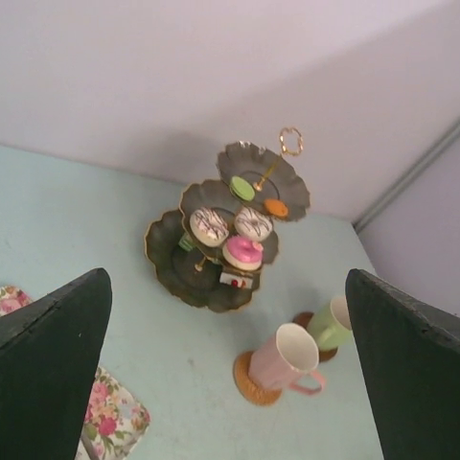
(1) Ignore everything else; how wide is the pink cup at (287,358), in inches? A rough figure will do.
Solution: Just about 4 in.
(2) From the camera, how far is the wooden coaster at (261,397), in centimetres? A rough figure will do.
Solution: 70 cm or so.
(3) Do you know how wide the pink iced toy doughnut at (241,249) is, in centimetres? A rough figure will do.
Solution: About 7 cm, judging by the image.
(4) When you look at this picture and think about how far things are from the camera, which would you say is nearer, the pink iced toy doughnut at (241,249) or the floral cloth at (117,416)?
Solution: The floral cloth is in front.
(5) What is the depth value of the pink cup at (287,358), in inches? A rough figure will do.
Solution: It's about 27 in away.
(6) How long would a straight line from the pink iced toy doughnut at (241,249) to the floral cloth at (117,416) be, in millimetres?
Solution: Somewhere around 311 mm.
